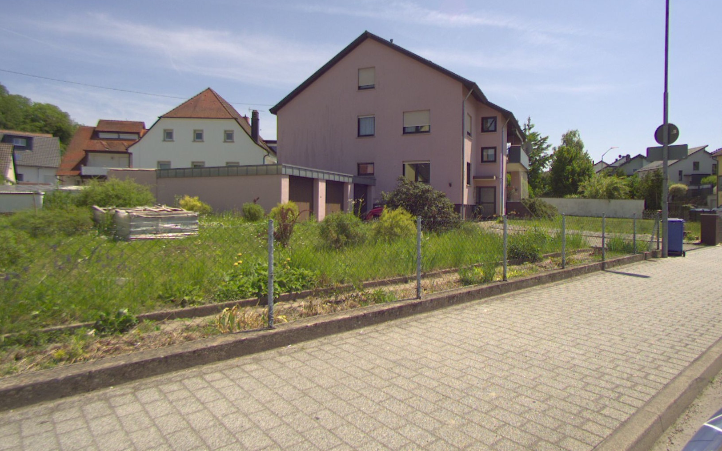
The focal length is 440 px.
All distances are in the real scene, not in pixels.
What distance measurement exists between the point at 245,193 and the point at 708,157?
8411cm

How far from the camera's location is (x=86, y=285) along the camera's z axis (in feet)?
16.1

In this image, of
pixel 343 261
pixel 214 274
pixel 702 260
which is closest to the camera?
pixel 214 274

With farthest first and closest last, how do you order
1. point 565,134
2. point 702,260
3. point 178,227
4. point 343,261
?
point 565,134 → point 702,260 → point 178,227 → point 343,261

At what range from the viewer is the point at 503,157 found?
28.0 metres

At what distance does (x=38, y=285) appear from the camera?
464 centimetres

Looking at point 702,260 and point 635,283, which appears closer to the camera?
point 635,283

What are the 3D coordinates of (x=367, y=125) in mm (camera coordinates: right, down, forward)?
(439, -6012, 27413)

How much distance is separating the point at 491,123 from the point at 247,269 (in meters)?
27.6

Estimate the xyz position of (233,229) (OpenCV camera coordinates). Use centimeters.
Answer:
(-346, 10, 1202)

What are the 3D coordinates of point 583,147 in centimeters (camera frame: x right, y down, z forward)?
(2926, -989, 5746)

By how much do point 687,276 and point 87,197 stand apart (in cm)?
1842

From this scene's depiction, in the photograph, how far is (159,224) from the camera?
10.00 m

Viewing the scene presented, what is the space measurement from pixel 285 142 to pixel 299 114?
211cm

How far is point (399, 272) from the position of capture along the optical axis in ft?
25.3

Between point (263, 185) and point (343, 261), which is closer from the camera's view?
point (343, 261)

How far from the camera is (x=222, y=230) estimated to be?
460 inches

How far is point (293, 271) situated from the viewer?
6.53m

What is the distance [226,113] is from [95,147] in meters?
19.6

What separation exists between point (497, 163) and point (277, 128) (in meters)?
14.7

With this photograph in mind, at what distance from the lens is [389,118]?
26250 mm

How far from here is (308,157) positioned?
28798mm

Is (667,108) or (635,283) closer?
(635,283)
